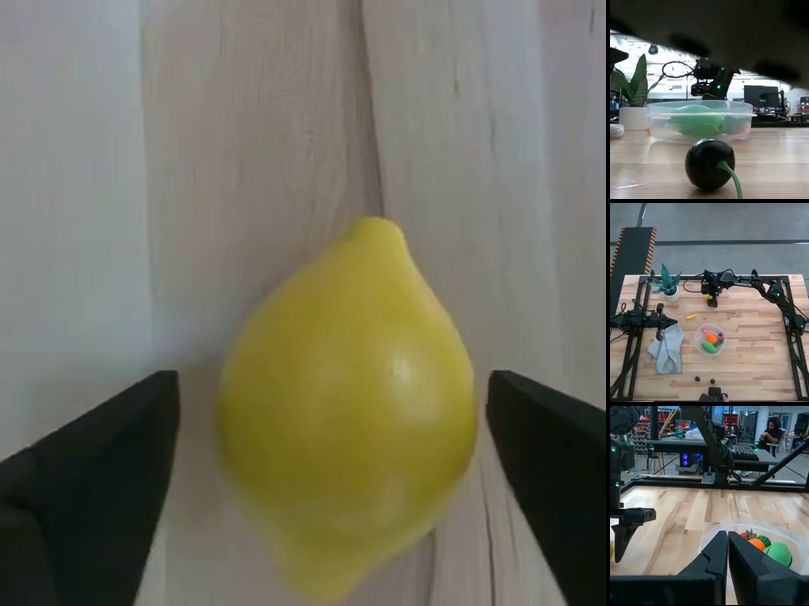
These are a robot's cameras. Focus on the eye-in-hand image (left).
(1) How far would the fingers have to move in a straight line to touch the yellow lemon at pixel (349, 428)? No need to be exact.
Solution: about 26 mm
